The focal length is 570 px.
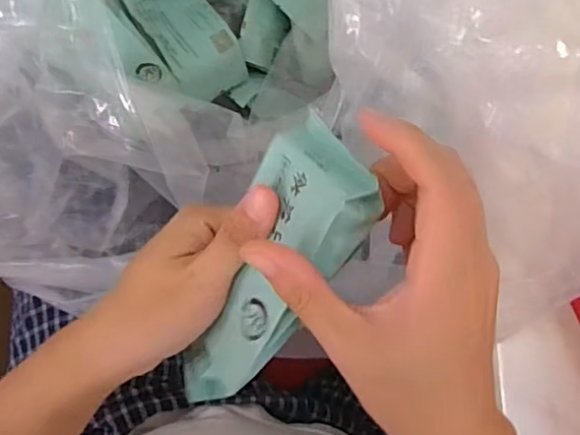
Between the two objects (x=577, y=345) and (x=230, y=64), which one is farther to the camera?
(x=230, y=64)

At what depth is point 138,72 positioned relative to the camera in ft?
1.32

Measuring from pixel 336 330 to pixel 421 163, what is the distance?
72 mm

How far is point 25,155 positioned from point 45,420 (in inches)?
7.73

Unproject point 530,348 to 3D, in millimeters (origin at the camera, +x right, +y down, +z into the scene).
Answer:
(148, 81, 349)

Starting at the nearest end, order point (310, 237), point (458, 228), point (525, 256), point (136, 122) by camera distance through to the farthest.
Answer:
point (458, 228)
point (310, 237)
point (525, 256)
point (136, 122)

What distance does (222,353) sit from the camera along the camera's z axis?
26.3cm

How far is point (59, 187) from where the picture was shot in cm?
41.7

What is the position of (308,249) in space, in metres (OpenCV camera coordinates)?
(0.008, 0.013, 0.230)

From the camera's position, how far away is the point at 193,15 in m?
0.42

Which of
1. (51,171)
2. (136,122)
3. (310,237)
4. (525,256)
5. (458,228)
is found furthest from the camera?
(51,171)

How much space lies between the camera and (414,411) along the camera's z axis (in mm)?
220

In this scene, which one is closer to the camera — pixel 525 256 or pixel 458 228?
pixel 458 228

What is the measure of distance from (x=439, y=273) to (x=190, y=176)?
0.766 ft

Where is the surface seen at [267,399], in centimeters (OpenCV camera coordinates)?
(-1.9, 14.9, 46.4)

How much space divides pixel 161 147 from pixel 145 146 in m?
0.01

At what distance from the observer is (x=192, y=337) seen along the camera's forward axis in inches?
10.44

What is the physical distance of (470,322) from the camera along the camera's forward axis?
0.21 meters

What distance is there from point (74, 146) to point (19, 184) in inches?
1.86

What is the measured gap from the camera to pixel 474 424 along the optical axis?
0.22m

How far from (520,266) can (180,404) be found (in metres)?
0.27

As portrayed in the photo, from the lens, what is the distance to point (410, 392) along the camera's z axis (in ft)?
0.71
